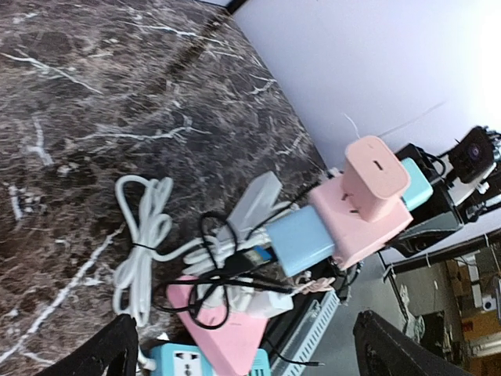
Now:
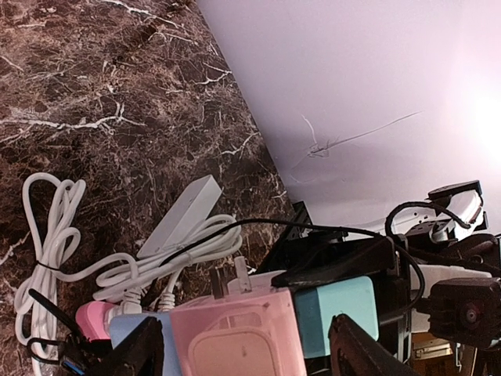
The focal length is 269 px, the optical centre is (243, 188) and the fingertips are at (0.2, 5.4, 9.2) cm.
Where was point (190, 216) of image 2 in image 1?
[258, 207]
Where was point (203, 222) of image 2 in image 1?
[270, 211]
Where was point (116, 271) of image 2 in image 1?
[200, 252]
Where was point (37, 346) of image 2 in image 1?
[136, 316]
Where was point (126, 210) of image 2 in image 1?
[202, 204]
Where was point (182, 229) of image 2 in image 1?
[253, 217]
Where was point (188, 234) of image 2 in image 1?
[258, 221]
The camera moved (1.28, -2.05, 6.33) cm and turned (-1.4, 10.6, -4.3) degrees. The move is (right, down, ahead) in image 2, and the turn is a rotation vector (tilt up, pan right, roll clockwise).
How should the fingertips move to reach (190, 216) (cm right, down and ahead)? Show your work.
In image 1: (258, 207)
Lens distortion: small
Without the rotation = (258, 207) rotated by (1.4, -10.6, 4.3) degrees = (207, 200)
Disparity in x = 207 - 190 = 17 px
Pixels from centre = 207 - 243 = -36 px
Depth = (focal length * move right - pixels from centre * move ahead) / disparity = (269 * 1.28 - (-36) * 6.33) / 17 = (344.32 - (-227.88)) / 17 = 572.2 / 17 = 33.7 cm
Right of the camera: about -6.8 cm
Down from the camera: about 3.5 cm
From the fingertips = (right, down, depth) - fingertips = (-6.8, 3.5, 33.7) - (0.2, 5.4, 9.2) = (-7.0, -1.9, 24.5) cm
Between the fingers? no
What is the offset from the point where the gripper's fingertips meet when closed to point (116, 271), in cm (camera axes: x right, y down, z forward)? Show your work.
In image 1: (200, 252)
Lens distortion: too large to triangulate
Estimated depth: about 24.5 cm
Right of the camera: about -13.0 cm
Down from the camera: about 8.4 cm
From the fingertips = (right, down, depth) - fingertips = (-13.0, 8.4, 24.5) - (0.2, 5.4, 9.2) = (-13.2, 3.0, 15.3) cm
Between the fingers? no
